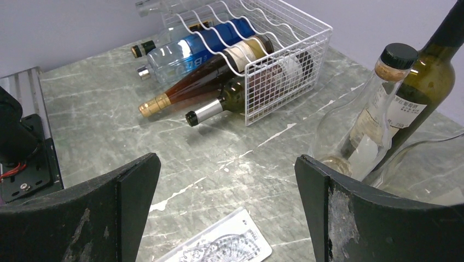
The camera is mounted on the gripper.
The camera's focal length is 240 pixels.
Compared to the rack located at (x=306, y=43), which way vertically is the amber wine bottle located at (x=425, y=87) in the image, down or up? Answer in JSON.

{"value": "down"}

Which horizontal direction in the frame leads the rack located at (x=306, y=43) to the amber wine bottle located at (x=425, y=87)? Answer in JSON.

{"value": "right"}

To reach where the rack located at (x=306, y=43) sits, must the amber wine bottle located at (x=425, y=87) move closer to the camera or farther from the camera? Answer in JSON.

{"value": "farther"}

